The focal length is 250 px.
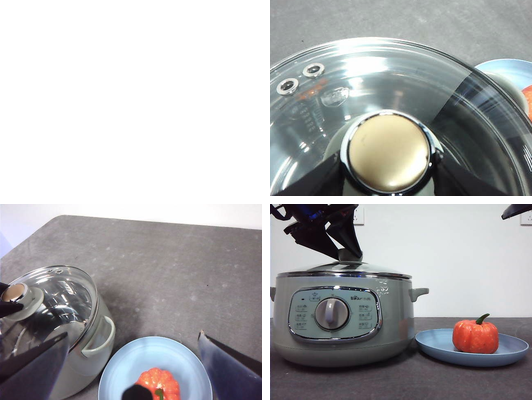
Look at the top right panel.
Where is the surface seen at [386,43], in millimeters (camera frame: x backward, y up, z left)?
(-196, 42, 11)

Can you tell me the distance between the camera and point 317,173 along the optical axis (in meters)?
0.100

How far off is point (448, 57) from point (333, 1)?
0.356 meters

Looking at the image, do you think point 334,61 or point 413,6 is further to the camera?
point 413,6

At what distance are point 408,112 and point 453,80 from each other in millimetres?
42

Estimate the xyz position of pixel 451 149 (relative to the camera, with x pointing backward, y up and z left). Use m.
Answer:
(-0.189, -0.039, -0.038)

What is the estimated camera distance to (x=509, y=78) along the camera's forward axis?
1.343ft

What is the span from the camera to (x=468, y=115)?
0.605 ft

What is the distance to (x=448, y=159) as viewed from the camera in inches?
4.65

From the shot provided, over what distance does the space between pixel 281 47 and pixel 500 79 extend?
0.328m

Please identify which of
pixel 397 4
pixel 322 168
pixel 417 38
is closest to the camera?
pixel 322 168

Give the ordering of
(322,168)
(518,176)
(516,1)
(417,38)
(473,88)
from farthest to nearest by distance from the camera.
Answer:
1. (516,1)
2. (417,38)
3. (473,88)
4. (518,176)
5. (322,168)

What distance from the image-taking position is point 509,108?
0.177 meters

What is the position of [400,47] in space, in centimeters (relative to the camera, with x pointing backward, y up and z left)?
(-19.6, 3.9, 0.1)

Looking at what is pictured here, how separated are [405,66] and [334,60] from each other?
5.4 centimetres

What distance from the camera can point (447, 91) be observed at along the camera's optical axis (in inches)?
7.54

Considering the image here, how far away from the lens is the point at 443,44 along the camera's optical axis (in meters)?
0.443

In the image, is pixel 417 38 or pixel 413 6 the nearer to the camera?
pixel 417 38

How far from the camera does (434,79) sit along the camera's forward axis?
0.194 metres

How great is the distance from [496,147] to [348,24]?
1.158 ft

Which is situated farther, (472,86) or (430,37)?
(430,37)

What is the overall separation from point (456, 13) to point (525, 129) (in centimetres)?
36.7

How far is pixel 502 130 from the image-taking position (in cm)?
17.4
